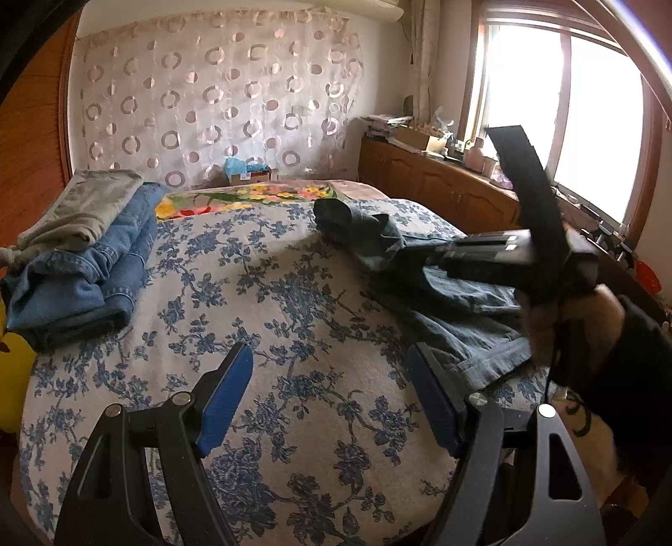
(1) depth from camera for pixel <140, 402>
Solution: 14.3 cm.
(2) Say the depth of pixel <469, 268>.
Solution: 17.0 cm.
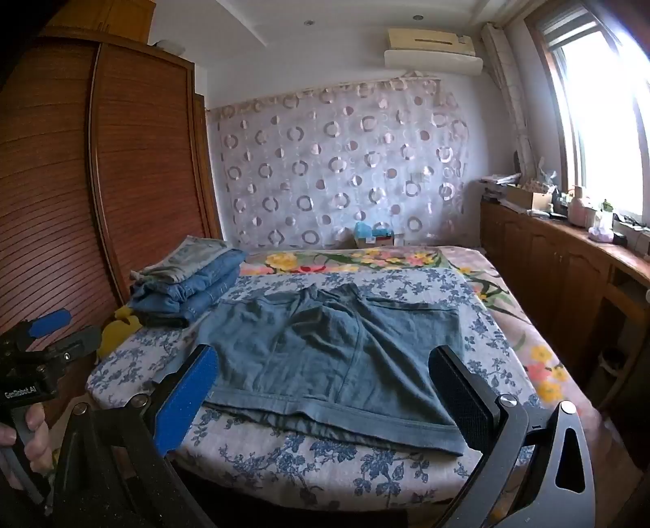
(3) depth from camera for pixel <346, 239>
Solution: 215.2 cm.
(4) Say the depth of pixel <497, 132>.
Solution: 148.2 cm.
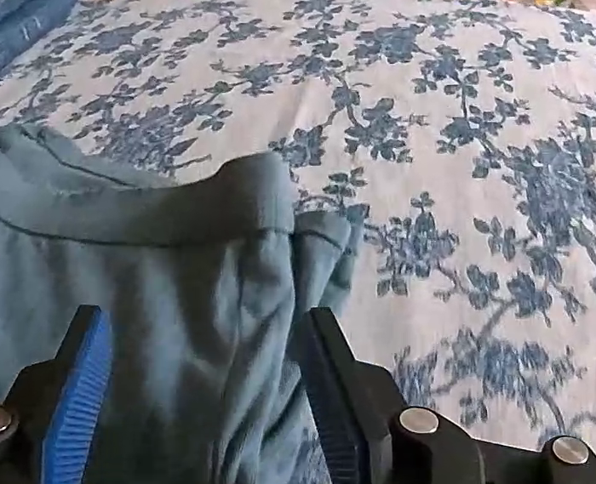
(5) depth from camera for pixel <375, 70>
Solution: 35.4 cm.
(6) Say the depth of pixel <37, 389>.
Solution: 8.4 cm.
